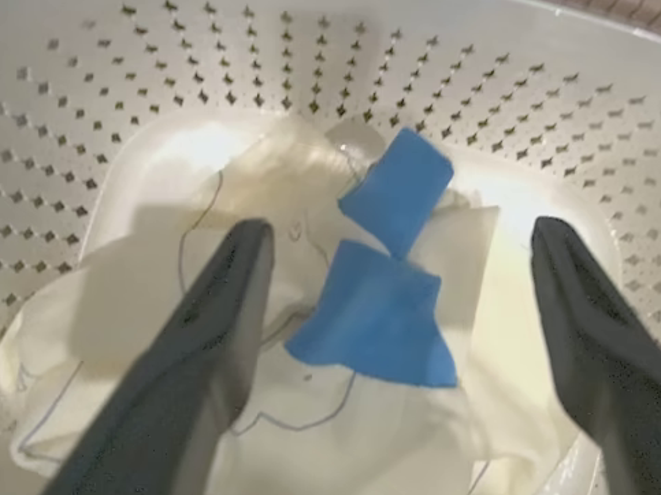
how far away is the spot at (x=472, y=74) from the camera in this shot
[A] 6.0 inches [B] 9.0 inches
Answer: [B] 9.0 inches
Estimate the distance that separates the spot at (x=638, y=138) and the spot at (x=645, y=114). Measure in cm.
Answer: 1.6 centimeters
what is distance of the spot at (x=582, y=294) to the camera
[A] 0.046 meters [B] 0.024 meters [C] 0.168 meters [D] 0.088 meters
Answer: [D] 0.088 meters
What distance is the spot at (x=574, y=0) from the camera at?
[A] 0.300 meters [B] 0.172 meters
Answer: [B] 0.172 meters
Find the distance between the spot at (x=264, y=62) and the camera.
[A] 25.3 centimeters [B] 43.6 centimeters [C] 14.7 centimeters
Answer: [A] 25.3 centimeters
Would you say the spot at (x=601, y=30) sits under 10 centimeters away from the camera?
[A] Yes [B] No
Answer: [B] No
